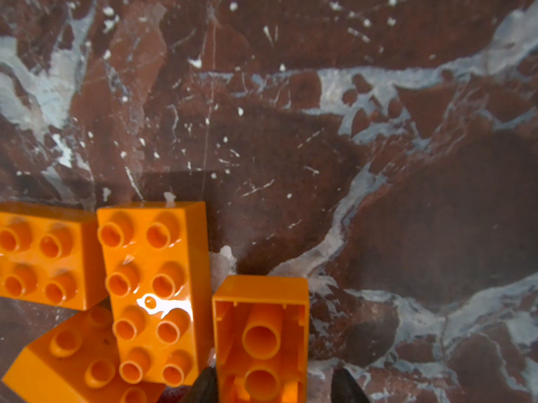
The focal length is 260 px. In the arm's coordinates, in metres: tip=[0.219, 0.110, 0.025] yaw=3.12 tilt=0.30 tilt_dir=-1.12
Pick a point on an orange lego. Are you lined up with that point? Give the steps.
Orange lego: at (262, 305)
Spot straight below the gripper: (268, 380)
Error right in the image: about -0.003 m
Error up in the image: about 0.026 m
Image right, in the arm's axes = (cos(yaw), sin(yaw)) = (cos(3.12), sin(3.12)) = (-1.000, 0.022)
Image up, in the arm's axes = (-sin(yaw), cos(yaw)) = (-0.022, -1.000)
Move = error right * image right + error up * image up = -0.003 * (-1.000, 0.022) + 0.026 * (-0.022, -1.000) = (0.002, -0.026) m
Goal = tip + move = (0.219, 0.110) + (0.002, -0.026) = (0.221, 0.084) m
Distance to move = sqrt(0.002^2 + (-0.026)^2) = 0.026 m
Lined up (within 0.02 m)? 0.026 >= 0.02, so no
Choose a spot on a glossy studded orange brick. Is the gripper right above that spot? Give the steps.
Glossy studded orange brick: at (62, 374)
Spot straight below the gripper: (268, 380)
Error right in the image: about -0.071 m
Error up in the image: about 0.004 m
Image right, in the arm's axes = (cos(yaw), sin(yaw)) = (cos(3.12), sin(3.12)) = (-1.000, 0.022)
Image up, in the arm's axes = (-sin(yaw), cos(yaw)) = (-0.022, -1.000)
Move = error right * image right + error up * image up = -0.071 * (-1.000, 0.022) + 0.004 * (-0.022, -1.000) = (0.071, -0.006) m
Goal = tip + move = (0.219, 0.110) + (0.071, -0.006) = (0.290, 0.104) m
Distance to move = sqrt(0.071^2 + (-0.006)^2) = 0.071 m
Lined up (within 0.02 m)? 0.071 >= 0.02, so no
